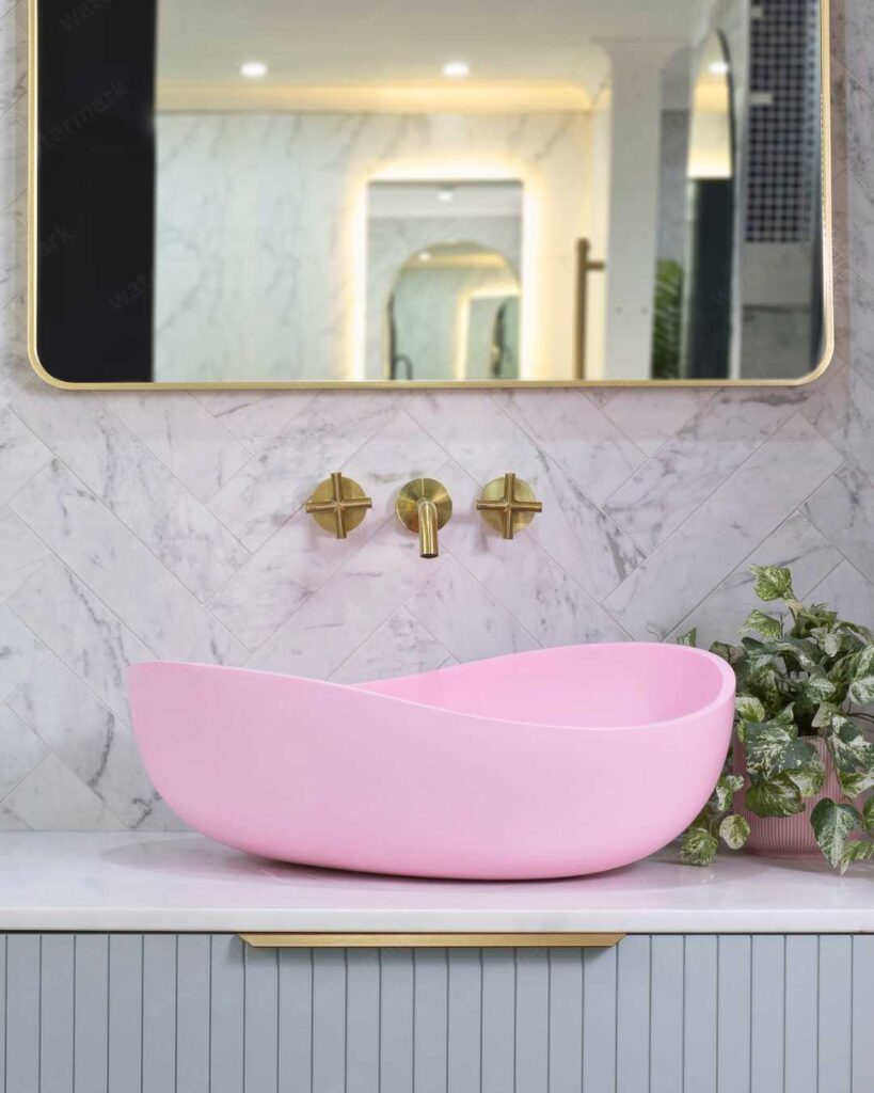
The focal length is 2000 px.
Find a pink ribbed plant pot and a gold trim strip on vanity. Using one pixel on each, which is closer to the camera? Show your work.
Pink ribbed plant pot: at (788, 826), depth ≈ 203.5 cm
Gold trim strip on vanity: at (432, 940), depth ≈ 178.9 cm
Comparison: 178.9 < 203.5
Closer: gold trim strip on vanity
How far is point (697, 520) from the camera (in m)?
2.23
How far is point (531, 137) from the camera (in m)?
2.21
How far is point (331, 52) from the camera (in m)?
2.22
